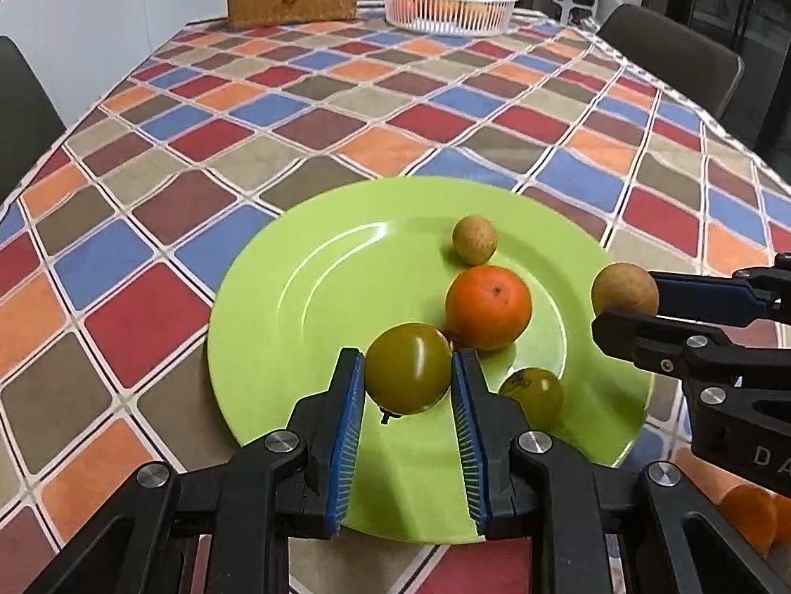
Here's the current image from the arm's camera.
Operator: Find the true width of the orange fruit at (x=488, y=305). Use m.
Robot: 0.040
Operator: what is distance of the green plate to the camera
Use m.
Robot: 0.245
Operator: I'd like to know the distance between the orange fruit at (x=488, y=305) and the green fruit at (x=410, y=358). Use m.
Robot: 0.080
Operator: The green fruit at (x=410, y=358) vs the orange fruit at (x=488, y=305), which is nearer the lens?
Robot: green fruit
